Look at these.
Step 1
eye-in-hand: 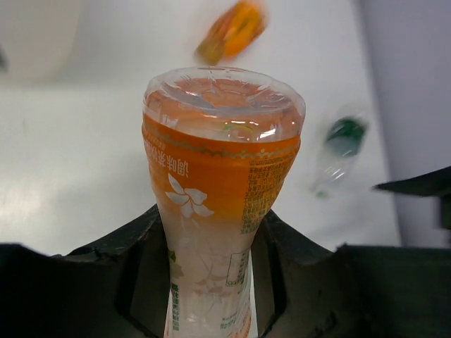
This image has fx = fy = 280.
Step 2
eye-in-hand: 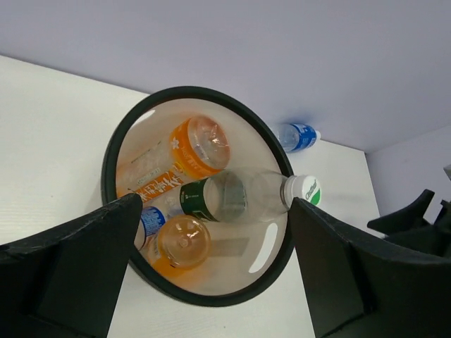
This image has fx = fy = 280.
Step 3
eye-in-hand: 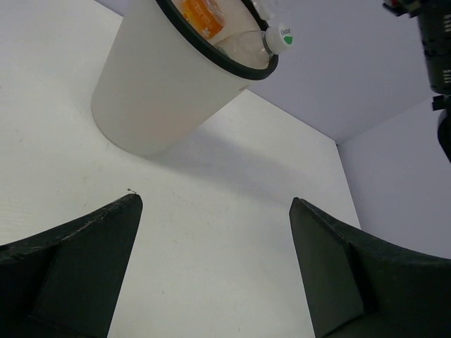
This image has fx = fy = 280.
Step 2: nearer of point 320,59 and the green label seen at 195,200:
the green label seen at 195,200
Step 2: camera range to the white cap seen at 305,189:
26.9 cm
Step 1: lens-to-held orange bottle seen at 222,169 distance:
8.5 cm
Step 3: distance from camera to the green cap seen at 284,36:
32.1 cm
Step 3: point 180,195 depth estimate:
48.5 cm
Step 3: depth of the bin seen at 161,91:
33.1 cm
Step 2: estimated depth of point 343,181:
81.1 cm
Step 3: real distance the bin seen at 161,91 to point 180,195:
20.6 cm
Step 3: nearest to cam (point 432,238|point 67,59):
point 67,59
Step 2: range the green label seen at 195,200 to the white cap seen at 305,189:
11.2 cm
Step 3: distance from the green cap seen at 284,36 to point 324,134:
74.8 cm
